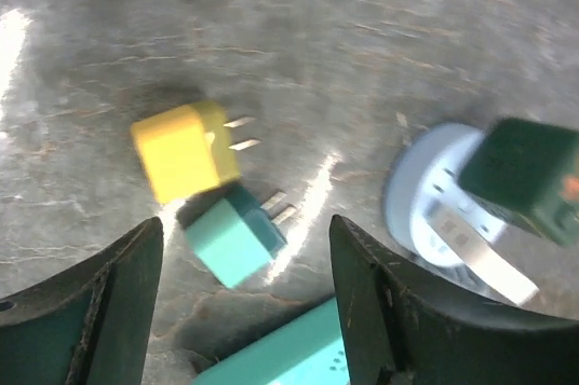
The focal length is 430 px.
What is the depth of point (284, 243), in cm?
24.9
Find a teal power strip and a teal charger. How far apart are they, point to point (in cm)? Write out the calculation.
Teal power strip: pixel (284, 383), depth: about 26.1 cm
Teal charger: pixel (234, 237), depth: about 23.2 cm
Offset across the image: about 9.9 cm
Depth offset = 26.1 - 23.2 = 2.9 cm
Distance = sqrt(offset across the image^2 + depth offset^2) = sqrt(9.9^2 + 2.9^2) = 10.3 cm
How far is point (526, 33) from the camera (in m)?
0.303
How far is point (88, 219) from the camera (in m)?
0.225
